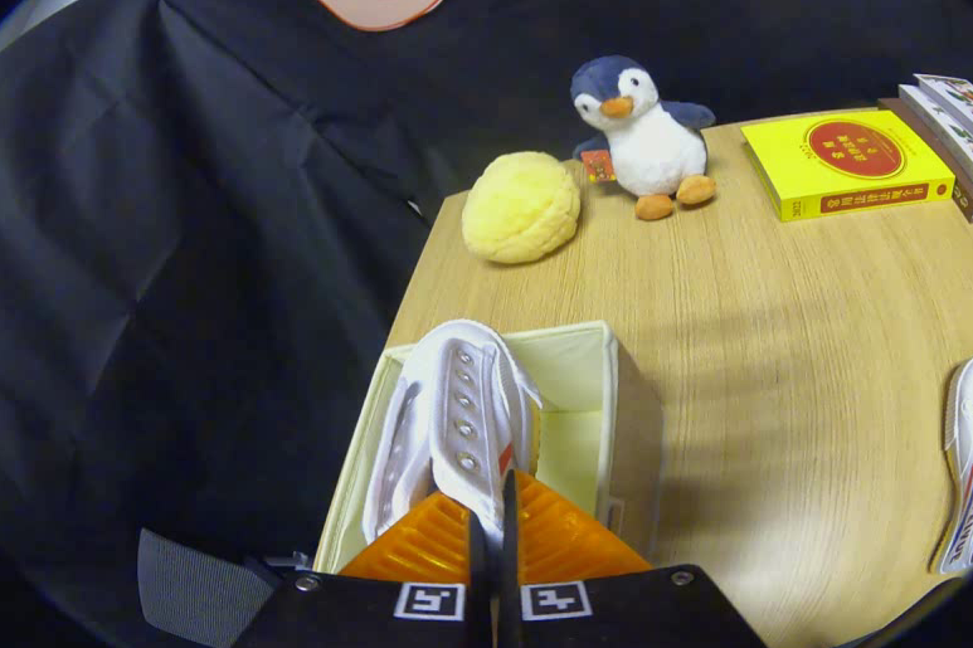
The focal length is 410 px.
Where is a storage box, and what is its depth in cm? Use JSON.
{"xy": [626, 467], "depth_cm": 20.1}
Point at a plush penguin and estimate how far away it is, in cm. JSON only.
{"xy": [648, 127], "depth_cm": 40.9}
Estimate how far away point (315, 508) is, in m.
0.84
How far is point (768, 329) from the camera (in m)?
0.32
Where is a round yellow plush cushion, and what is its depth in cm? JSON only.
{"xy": [520, 215], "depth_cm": 47.4}
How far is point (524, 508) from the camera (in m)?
0.11
